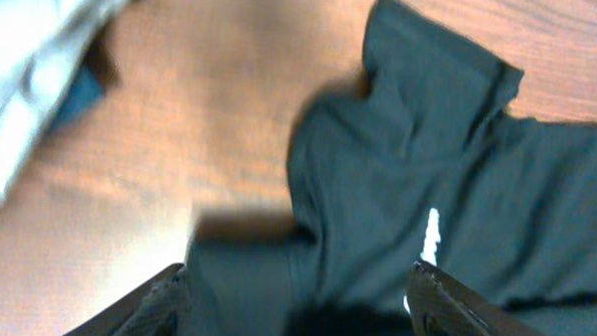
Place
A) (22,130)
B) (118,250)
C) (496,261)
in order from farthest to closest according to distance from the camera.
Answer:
(496,261) > (118,250) > (22,130)

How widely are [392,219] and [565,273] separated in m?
0.20

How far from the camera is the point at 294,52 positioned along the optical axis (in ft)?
0.87

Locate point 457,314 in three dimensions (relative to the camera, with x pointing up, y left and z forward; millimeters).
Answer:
(-32, -35, 71)

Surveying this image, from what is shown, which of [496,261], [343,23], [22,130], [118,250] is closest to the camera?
[22,130]

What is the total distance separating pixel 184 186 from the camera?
0.800ft

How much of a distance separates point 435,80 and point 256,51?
0.16 meters

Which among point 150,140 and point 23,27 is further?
point 150,140

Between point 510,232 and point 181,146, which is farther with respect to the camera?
point 510,232

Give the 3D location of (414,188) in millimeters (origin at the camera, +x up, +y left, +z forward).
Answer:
(-18, -102, 284)

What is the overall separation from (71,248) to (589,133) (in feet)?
1.58

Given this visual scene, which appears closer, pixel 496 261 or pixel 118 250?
pixel 118 250

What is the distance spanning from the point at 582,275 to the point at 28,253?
0.48 meters

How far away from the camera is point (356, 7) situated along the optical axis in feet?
0.91

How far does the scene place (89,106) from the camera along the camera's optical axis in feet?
0.67

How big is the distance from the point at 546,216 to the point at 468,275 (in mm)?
105

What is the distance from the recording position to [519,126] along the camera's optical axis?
30.9 cm

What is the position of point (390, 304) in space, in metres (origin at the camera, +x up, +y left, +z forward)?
(-0.116, -0.078, 0.275)

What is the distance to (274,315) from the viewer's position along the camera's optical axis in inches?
9.99

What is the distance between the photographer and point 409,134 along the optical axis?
28.4 cm

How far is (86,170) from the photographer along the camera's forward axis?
0.755 ft

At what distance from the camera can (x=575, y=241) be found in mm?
320

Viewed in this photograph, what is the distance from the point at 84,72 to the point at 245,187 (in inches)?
5.13
